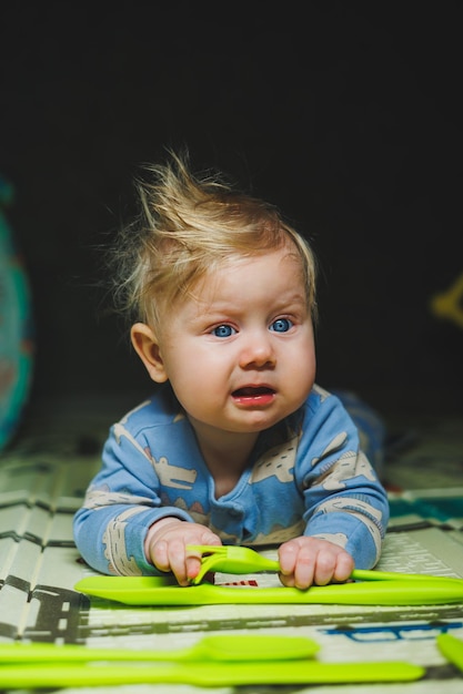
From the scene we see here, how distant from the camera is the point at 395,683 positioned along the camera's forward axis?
0.51 metres

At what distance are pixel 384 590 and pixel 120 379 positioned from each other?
126 centimetres

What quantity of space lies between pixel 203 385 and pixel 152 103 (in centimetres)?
114

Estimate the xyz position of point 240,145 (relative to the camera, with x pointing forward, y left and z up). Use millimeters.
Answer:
(1690, -18, 417)

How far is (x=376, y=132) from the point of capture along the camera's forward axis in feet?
5.80

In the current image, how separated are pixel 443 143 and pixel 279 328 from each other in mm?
1237

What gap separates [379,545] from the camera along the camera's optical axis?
719 mm

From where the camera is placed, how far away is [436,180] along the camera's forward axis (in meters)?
1.81

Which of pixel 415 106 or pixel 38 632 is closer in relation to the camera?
pixel 38 632

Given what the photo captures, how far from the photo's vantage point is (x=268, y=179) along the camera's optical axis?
1745 millimetres

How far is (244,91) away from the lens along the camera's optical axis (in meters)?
1.71

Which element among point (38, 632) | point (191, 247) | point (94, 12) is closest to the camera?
point (38, 632)

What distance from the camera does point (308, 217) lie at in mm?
1761

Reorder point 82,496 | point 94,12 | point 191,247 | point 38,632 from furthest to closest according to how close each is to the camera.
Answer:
point 94,12
point 82,496
point 191,247
point 38,632

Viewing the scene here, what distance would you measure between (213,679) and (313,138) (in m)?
1.42

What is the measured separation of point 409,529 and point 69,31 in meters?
1.26

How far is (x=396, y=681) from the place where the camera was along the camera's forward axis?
1.68 ft

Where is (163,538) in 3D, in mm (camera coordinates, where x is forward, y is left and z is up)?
(667, 55, -156)

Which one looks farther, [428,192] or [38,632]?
[428,192]

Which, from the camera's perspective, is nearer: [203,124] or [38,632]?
[38,632]

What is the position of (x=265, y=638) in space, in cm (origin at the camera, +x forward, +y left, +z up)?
(56, -2, -20)

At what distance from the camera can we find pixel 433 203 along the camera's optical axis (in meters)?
1.82

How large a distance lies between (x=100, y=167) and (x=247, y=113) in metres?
0.33
